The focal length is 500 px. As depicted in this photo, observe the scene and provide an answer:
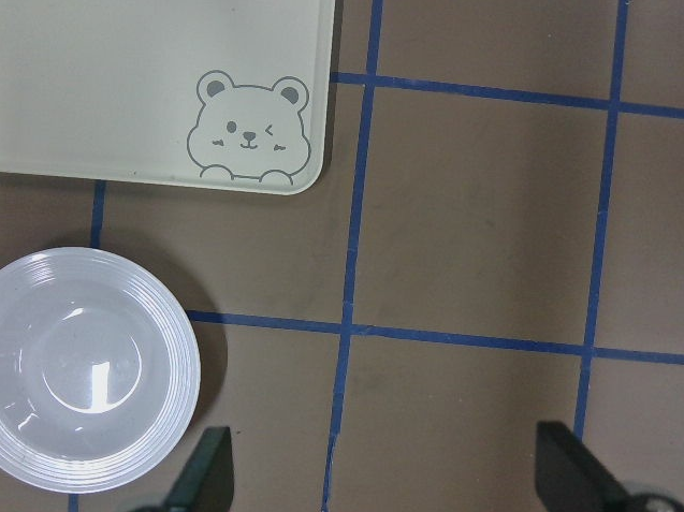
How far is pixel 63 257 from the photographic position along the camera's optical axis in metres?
0.446

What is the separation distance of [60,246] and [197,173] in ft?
0.488

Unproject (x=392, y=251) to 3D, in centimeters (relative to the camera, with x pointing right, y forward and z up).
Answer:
(4.9, 48.4, 0.4)

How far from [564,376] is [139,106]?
1.595ft

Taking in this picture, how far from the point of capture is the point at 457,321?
48.8 centimetres

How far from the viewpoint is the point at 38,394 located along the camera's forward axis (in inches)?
18.61

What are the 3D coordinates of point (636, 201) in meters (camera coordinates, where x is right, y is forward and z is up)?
(0.287, 0.486, 0.054)

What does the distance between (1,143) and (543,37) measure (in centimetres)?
52.5

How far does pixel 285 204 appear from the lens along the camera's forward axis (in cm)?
47.9

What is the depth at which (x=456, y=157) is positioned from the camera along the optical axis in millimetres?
481

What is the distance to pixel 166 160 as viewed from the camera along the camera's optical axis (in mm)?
473

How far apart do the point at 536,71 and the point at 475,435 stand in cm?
35.9

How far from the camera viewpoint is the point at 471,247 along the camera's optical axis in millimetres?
485

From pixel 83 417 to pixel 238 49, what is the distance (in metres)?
0.379

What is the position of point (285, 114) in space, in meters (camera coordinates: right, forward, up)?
(-0.054, 0.473, 0.134)

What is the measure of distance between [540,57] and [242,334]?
0.392m

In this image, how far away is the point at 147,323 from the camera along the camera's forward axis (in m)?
0.464

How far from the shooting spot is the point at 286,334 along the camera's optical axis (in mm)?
485
